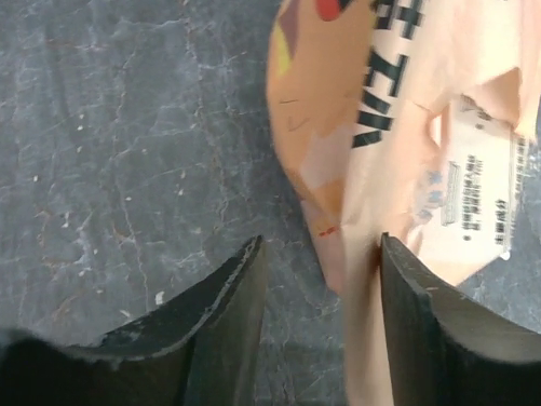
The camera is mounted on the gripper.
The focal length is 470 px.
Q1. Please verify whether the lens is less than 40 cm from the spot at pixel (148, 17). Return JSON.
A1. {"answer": true}

